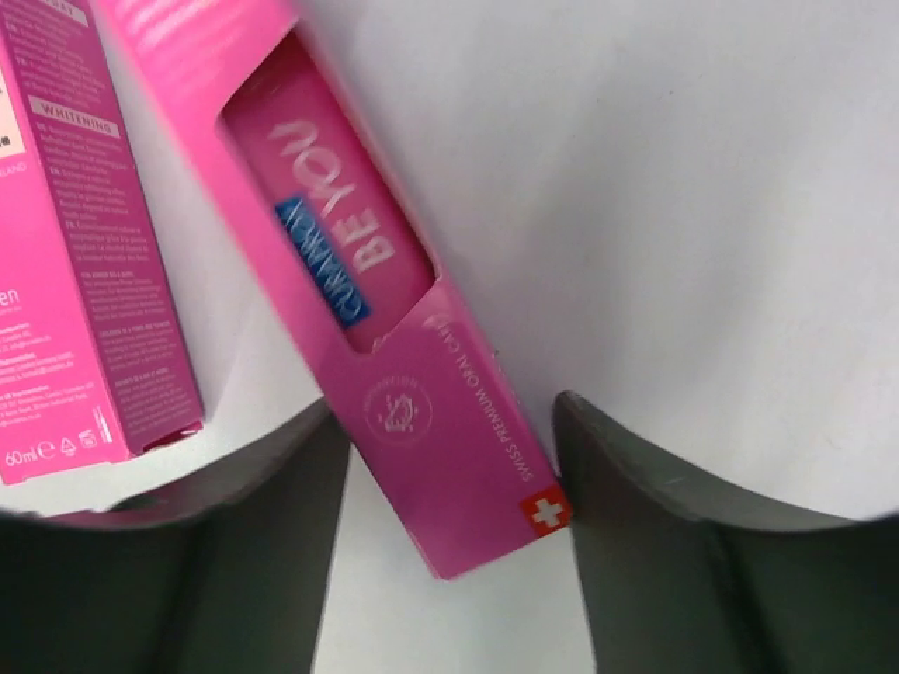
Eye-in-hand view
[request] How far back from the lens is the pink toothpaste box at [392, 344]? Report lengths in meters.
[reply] 0.116 m
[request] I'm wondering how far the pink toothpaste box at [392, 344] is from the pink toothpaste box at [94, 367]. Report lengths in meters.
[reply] 0.072 m
